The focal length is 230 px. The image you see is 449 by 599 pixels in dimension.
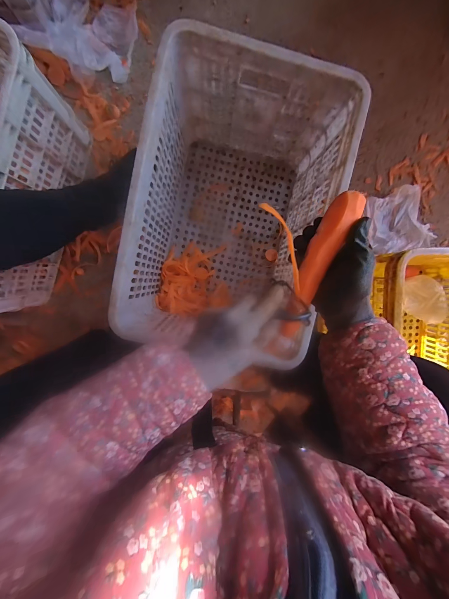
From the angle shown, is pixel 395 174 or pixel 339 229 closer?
pixel 339 229

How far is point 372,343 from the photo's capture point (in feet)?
0.83

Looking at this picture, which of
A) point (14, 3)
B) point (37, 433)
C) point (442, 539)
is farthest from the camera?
point (14, 3)

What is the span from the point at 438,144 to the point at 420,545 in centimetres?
94.7

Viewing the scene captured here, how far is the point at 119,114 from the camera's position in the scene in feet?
2.01

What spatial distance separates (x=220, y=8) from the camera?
59.5 centimetres

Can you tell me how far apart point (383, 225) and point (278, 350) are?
519 mm

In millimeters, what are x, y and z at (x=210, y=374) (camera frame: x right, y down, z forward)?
(-15, 77, 238)

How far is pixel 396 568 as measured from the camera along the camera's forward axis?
14.6cm

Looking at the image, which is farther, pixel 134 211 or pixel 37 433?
pixel 134 211

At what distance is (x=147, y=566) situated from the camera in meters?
0.13

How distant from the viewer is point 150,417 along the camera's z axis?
213 millimetres

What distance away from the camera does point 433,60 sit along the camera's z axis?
64.1 cm

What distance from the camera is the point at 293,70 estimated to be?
0.39 meters

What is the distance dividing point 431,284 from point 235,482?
75.8 centimetres

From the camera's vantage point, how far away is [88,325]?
643 mm

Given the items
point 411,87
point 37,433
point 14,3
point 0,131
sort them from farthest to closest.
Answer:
1. point 411,87
2. point 14,3
3. point 0,131
4. point 37,433

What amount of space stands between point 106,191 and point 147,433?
1.778ft

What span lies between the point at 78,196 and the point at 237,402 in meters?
0.64

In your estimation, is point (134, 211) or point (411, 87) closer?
point (134, 211)

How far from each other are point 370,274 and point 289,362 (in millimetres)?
216

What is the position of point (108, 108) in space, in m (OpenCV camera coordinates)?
(-0.302, -0.499, 0.604)

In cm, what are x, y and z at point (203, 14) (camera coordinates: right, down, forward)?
(-5.5, -73.8, 60.0)
